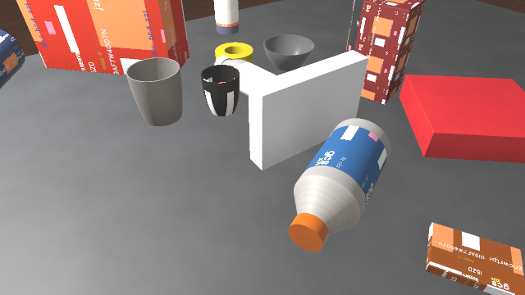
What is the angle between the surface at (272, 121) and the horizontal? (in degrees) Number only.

90

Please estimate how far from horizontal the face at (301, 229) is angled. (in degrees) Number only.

89

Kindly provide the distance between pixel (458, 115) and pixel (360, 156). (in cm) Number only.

16.9

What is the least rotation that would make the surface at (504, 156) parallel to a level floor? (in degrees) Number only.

90

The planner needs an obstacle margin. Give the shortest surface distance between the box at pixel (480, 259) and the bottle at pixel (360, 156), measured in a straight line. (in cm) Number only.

5.9

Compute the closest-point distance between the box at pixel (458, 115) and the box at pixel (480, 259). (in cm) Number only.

10.3

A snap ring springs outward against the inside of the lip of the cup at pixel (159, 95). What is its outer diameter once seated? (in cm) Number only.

6.0

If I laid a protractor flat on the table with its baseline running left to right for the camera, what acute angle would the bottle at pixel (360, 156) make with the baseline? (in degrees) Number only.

59

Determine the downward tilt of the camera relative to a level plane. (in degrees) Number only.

40

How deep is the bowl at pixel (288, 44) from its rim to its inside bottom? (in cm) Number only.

2.9

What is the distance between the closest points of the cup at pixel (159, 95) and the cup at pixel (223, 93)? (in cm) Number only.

2.4

